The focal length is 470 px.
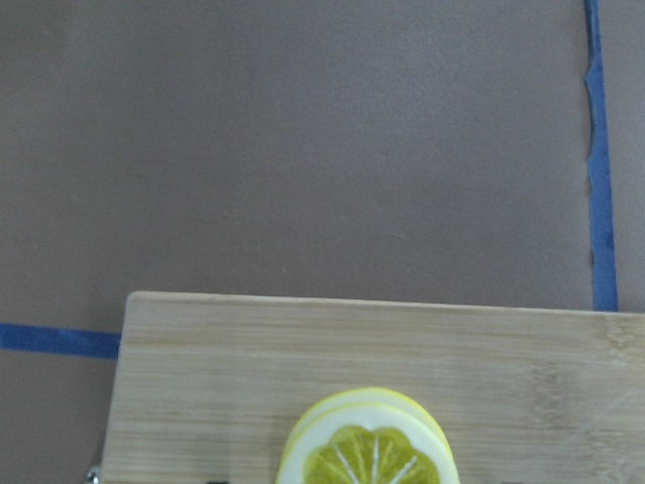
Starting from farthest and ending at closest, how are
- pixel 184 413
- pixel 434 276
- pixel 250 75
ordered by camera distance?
pixel 250 75 > pixel 434 276 > pixel 184 413

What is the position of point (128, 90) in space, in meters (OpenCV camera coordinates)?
(-0.092, -0.071, 0.219)

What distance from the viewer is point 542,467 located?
16.9cm

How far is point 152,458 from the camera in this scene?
0.17 metres

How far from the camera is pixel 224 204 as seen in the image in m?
0.21

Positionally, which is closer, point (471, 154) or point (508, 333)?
point (508, 333)

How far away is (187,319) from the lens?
0.18m

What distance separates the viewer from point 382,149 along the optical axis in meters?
0.21

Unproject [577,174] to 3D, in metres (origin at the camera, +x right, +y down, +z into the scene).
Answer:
(0.117, -0.030, 0.214)

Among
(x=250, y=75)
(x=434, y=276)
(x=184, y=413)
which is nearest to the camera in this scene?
(x=184, y=413)

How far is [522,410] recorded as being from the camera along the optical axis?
0.17 metres

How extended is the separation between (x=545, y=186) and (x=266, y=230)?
128 millimetres

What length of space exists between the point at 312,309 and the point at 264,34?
5.48 inches

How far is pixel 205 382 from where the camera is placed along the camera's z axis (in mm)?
172

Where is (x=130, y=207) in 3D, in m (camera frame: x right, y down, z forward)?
(-0.085, -0.015, 0.205)

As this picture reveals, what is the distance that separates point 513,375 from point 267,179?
0.423 ft

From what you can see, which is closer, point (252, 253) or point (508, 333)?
point (508, 333)

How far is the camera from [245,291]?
7.74 inches

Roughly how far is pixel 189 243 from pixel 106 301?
4.1cm

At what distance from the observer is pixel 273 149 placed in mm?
214

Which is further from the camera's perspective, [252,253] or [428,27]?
[428,27]

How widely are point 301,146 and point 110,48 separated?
106 millimetres

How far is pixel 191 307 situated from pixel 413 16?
0.580ft
